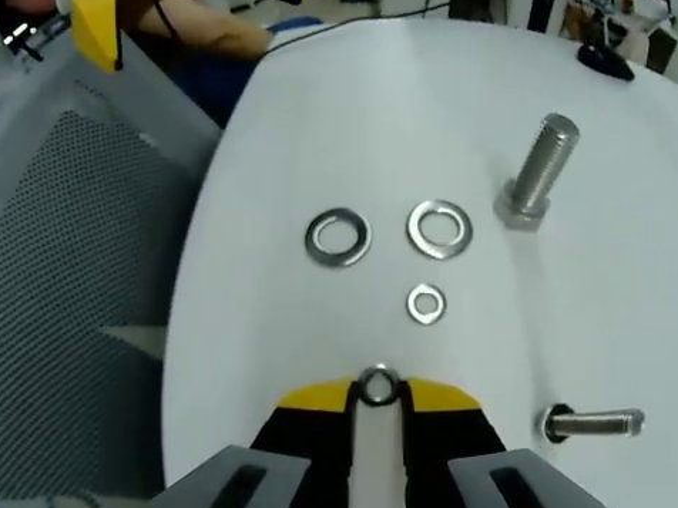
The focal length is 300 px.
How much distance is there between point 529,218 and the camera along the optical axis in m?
0.140

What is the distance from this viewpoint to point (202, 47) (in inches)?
18.38

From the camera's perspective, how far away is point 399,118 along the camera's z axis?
0.206m

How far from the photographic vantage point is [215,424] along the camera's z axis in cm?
12.3

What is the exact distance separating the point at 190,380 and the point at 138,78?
215 millimetres

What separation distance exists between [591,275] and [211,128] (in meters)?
0.300

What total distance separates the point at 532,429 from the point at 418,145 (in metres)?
0.181

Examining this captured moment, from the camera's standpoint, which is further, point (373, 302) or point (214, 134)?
point (214, 134)

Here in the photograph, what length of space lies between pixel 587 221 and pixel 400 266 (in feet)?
0.417

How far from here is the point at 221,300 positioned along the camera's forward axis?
0.156m

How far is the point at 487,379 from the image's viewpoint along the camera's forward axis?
11.5cm

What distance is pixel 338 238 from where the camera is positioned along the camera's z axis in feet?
0.535

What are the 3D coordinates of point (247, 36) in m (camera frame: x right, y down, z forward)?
(-0.198, -0.438, 0.477)

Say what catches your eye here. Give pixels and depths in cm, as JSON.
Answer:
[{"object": "large bolt", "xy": [537, 171], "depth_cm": 11.7}, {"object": "small washer", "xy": [375, 387], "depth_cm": 12.3}, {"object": "small bolt", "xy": [588, 424], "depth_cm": 6.6}]

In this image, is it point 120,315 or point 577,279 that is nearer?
point 577,279

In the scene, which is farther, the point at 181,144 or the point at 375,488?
the point at 181,144

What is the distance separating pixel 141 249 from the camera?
7.61 inches

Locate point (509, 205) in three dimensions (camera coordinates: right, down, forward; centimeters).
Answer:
(9.4, -2.7, 14.7)
